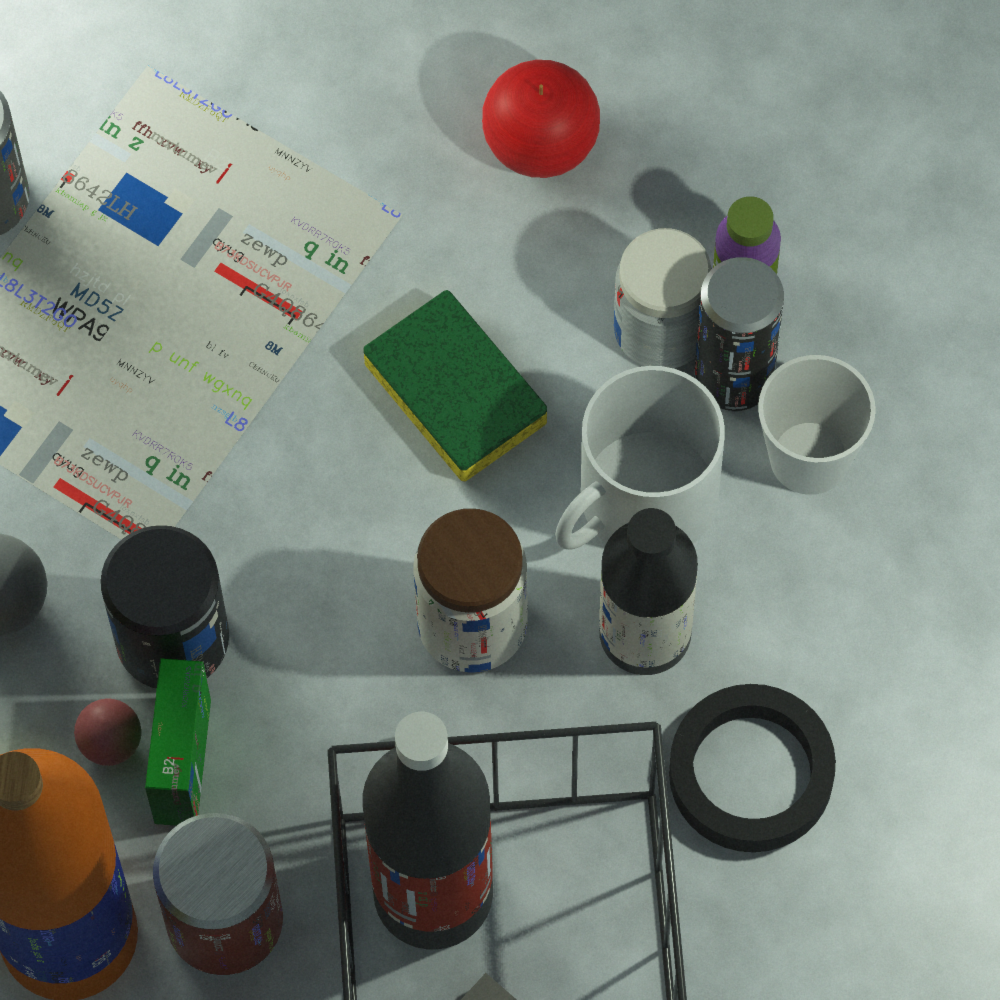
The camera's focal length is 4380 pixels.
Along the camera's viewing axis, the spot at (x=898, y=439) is 2.89 metres out.
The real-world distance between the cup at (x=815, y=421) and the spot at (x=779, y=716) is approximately 0.21 metres.
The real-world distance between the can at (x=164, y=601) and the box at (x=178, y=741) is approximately 0.09 metres.
